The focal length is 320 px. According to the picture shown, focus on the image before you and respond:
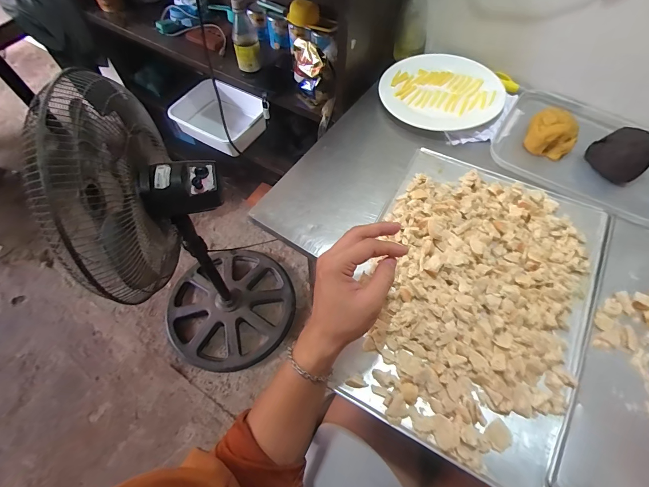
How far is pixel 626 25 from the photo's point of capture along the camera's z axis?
22.18 inches

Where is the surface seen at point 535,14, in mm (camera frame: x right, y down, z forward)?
(412, -448, 628)

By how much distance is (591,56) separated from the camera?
0.617 m

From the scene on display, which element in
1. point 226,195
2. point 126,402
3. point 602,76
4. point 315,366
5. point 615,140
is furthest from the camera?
point 226,195

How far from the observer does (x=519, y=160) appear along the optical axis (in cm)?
62.0

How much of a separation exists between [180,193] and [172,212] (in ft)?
0.204

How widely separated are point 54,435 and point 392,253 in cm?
125.2

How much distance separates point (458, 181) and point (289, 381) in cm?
44.2

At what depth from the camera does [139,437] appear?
3.484 ft

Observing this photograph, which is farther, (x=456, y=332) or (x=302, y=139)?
(x=302, y=139)

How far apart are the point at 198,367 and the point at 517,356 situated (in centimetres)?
106.3

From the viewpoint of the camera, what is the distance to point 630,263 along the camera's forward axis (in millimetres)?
513

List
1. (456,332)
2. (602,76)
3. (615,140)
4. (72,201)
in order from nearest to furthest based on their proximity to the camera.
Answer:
(456,332), (72,201), (615,140), (602,76)

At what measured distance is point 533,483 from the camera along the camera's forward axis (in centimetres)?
37.1

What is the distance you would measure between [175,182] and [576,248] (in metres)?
0.756

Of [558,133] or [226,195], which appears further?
[226,195]

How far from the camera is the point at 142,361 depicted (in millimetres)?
1155

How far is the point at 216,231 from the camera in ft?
4.873

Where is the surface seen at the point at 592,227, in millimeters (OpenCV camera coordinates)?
(434, -26, 521)

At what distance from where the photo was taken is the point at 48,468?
963 mm

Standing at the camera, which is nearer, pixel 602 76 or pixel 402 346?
pixel 402 346

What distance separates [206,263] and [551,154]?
0.936 meters

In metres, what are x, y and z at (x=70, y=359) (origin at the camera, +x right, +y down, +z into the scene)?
(-0.950, 0.433, 1.200)
